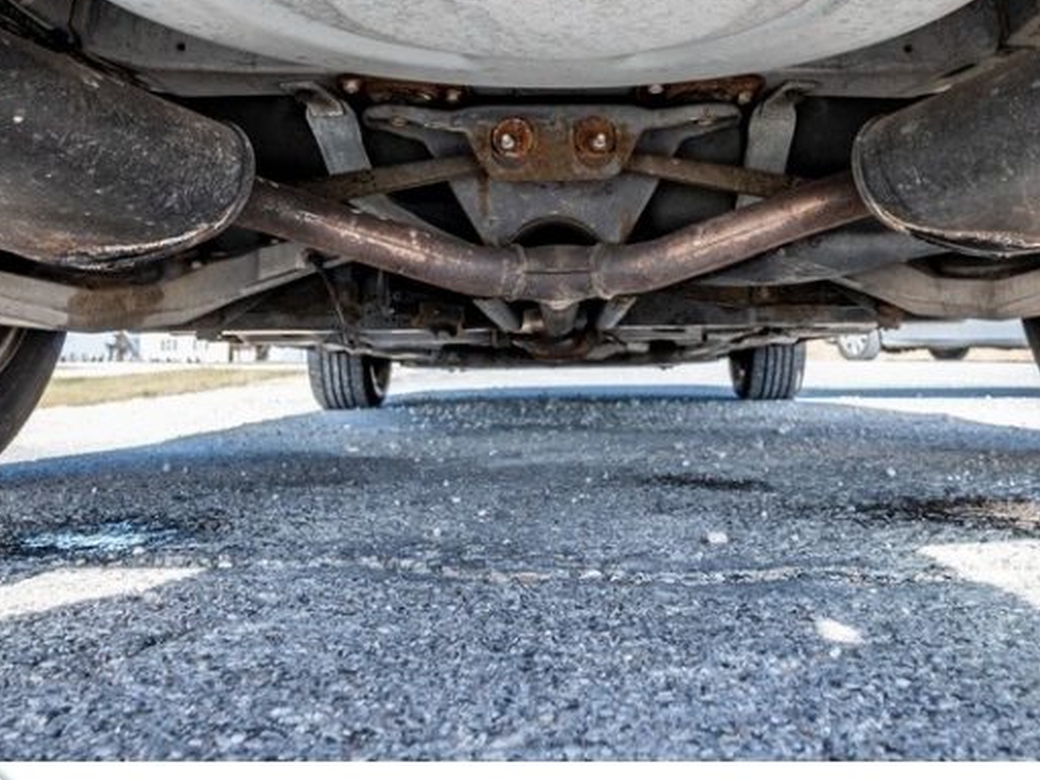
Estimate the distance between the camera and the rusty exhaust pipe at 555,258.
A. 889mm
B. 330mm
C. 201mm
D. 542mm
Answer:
A
